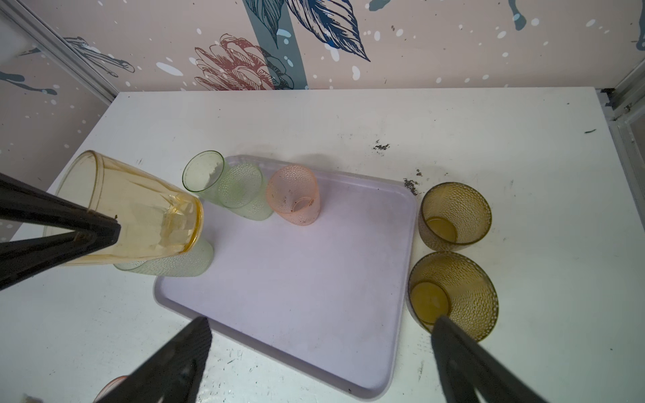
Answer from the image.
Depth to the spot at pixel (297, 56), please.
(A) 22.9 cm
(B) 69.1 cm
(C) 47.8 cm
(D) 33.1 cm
(C) 47.8 cm
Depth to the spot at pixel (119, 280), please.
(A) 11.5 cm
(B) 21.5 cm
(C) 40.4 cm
(C) 40.4 cm
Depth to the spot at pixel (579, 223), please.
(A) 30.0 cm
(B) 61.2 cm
(A) 30.0 cm
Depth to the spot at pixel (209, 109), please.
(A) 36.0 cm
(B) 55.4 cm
(B) 55.4 cm
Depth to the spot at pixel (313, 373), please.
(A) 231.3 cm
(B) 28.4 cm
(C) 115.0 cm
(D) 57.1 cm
(B) 28.4 cm
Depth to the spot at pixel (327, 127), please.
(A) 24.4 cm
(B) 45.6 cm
(B) 45.6 cm
